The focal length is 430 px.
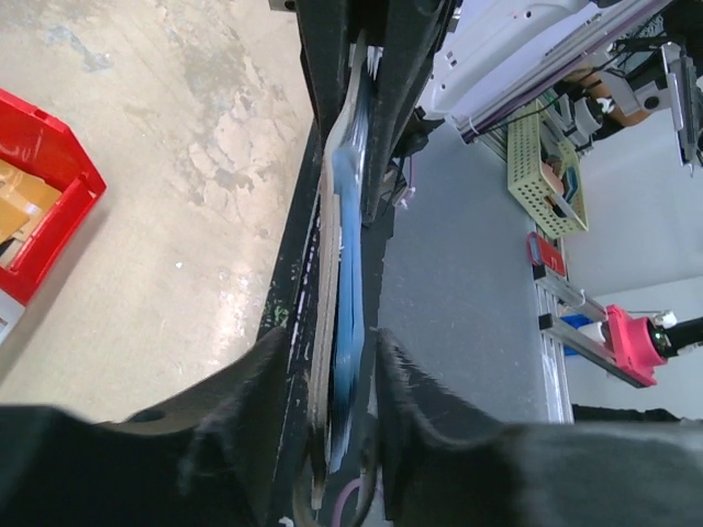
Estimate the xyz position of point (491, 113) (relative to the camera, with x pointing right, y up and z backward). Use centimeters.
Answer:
(27.4, 31.3, -86.7)

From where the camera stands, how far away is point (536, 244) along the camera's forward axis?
0.90 m

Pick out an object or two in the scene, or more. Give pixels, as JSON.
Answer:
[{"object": "holder", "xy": [324, 276]}]

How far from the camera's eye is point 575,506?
0.095 feet

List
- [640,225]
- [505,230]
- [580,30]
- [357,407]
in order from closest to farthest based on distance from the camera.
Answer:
1. [357,407]
2. [580,30]
3. [505,230]
4. [640,225]

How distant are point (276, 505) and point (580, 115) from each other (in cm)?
143.8

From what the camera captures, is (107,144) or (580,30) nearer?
(107,144)

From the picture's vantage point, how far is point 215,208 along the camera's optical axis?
464 mm

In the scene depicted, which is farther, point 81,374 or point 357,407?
point 357,407

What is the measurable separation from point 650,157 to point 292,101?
318.2 centimetres

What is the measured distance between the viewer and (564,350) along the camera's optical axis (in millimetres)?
865

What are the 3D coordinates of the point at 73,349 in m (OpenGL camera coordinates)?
(-0.224, -0.065, -0.334)

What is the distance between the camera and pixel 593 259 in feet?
9.59

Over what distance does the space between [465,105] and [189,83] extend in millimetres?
581

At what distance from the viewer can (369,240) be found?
594 mm

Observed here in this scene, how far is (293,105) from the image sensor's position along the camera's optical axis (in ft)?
1.98

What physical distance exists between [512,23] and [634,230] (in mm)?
2866

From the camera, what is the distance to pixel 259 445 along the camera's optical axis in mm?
89
